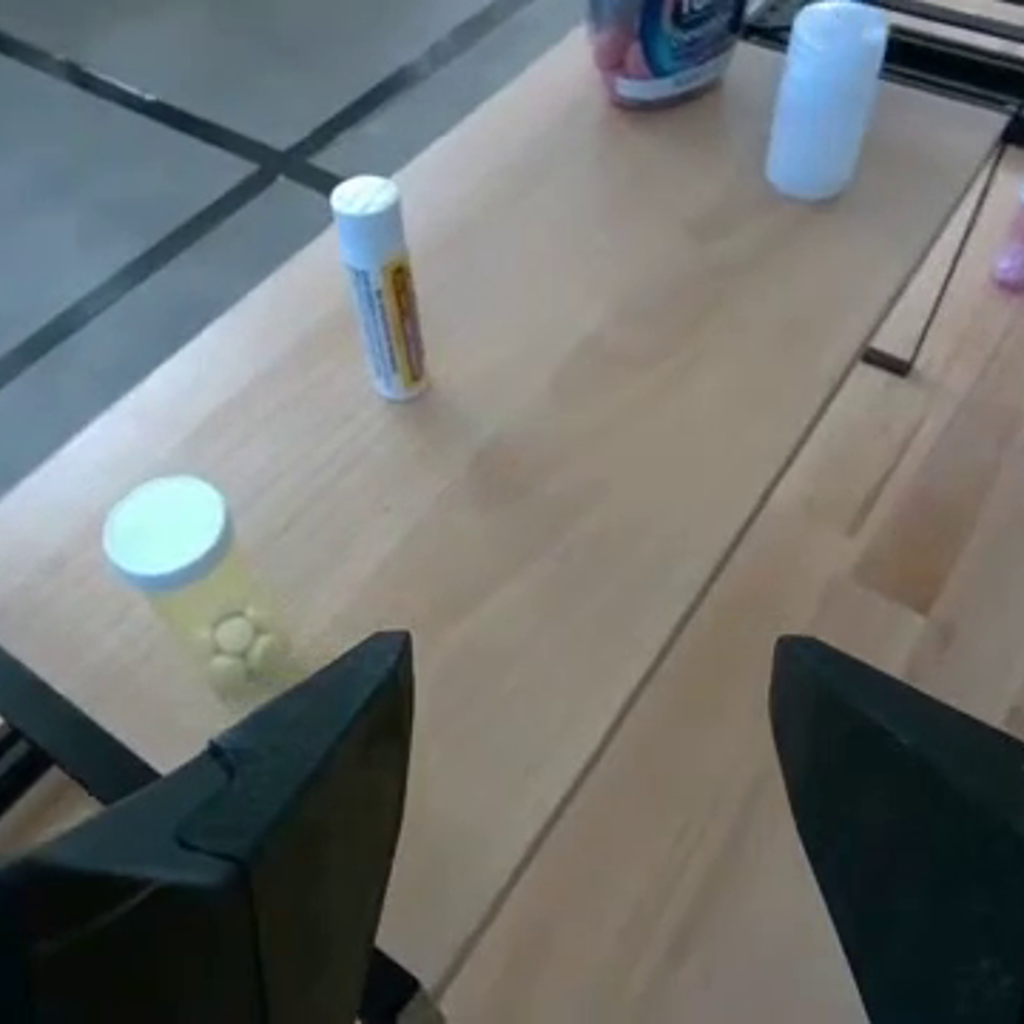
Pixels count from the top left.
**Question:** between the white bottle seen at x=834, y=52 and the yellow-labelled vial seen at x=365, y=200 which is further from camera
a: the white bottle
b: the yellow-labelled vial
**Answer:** a

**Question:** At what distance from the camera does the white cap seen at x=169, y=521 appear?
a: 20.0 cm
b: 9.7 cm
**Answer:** a

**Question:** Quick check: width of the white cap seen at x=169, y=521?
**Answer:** 2.7 cm.

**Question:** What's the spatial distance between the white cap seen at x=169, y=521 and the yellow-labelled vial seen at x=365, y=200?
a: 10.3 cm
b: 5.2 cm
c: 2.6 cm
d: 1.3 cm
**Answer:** a

